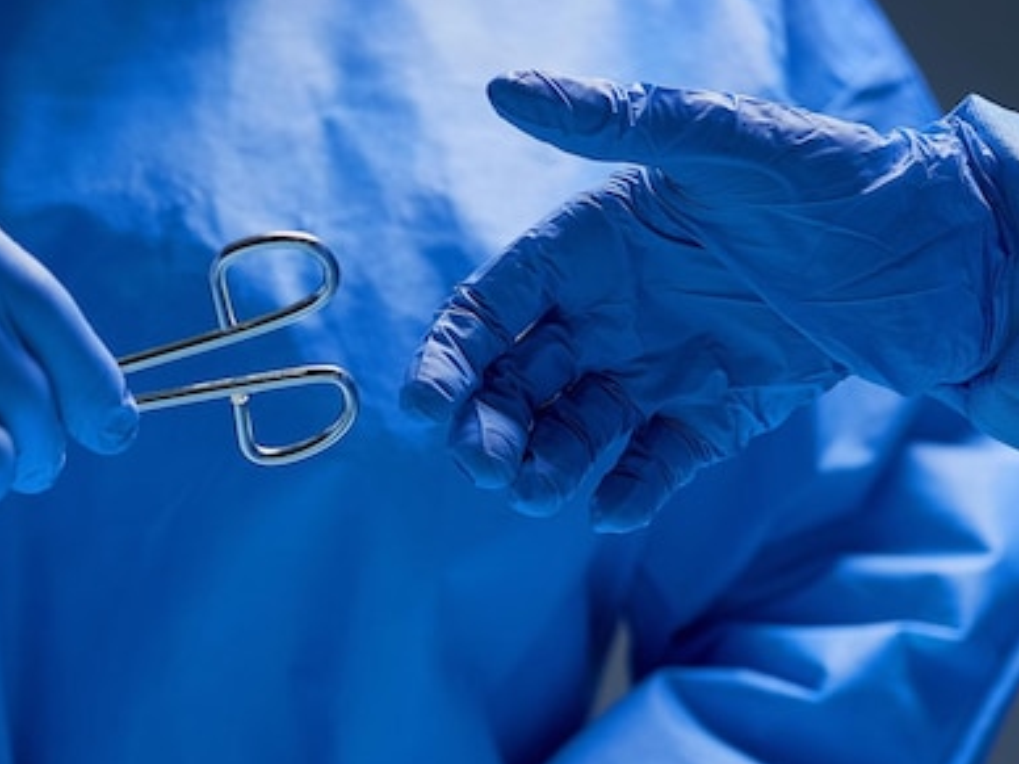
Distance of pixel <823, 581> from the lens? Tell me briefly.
Pixel <823, 581> sits about 1.00 m away.
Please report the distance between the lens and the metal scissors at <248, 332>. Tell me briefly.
The metal scissors at <248, 332> sits about 0.86 m away.
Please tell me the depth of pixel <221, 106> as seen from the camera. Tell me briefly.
Somewhere near 0.98 m.
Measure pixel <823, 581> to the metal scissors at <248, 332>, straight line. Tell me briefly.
Approximately 0.23 m.
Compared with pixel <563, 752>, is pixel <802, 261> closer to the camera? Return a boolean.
true
